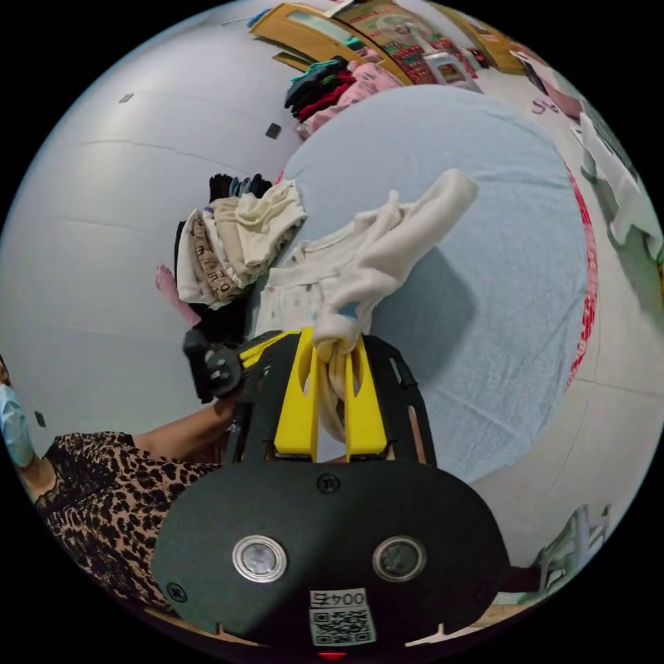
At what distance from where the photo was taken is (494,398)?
16.9 cm

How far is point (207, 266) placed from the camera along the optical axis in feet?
1.809

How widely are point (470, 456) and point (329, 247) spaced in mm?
454

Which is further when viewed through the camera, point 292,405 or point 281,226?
point 281,226

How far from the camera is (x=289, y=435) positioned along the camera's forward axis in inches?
2.49

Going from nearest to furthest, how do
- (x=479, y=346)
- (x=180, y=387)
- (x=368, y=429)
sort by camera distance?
1. (x=368, y=429)
2. (x=479, y=346)
3. (x=180, y=387)

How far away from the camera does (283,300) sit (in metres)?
0.470

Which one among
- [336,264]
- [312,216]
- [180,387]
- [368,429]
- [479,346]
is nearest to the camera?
[368,429]

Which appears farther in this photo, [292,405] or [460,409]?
[460,409]

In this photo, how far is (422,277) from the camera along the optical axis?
251 mm

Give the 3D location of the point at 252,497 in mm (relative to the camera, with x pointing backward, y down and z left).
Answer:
(-40, 44, 22)

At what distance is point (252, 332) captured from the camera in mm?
702

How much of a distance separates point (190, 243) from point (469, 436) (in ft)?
2.890

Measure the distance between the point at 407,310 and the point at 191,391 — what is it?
1284 millimetres

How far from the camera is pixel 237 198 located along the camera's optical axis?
2.089 ft

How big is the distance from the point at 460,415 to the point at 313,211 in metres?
0.578

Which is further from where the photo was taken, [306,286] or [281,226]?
[281,226]

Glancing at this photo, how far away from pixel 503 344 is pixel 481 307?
0.052 metres

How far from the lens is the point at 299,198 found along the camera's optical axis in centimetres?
53.4

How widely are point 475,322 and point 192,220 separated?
0.854 m

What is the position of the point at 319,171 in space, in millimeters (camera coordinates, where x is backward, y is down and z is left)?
(-492, -544, 45)

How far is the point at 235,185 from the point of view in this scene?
650 mm

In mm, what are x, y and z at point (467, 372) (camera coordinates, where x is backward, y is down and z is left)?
(-198, 41, -163)
